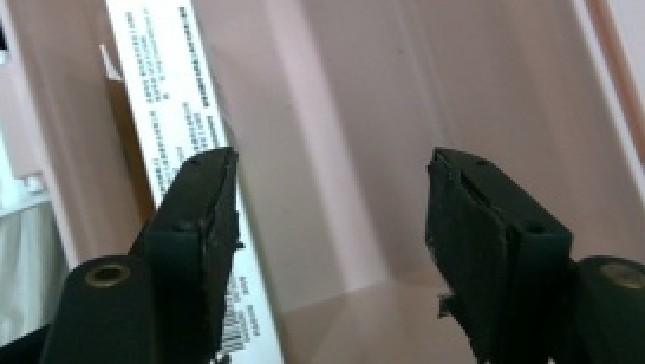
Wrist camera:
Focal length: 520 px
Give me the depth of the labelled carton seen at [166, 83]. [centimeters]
It's about 16.8 cm away.
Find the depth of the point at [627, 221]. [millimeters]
152 mm from the camera.
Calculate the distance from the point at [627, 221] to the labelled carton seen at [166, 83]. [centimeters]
Straight line: 14.6 cm.
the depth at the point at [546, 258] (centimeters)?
Its depth is about 7.4 cm.
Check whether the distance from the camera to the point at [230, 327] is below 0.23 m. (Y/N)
Y
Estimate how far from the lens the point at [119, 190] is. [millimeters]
Maybe 178 mm.
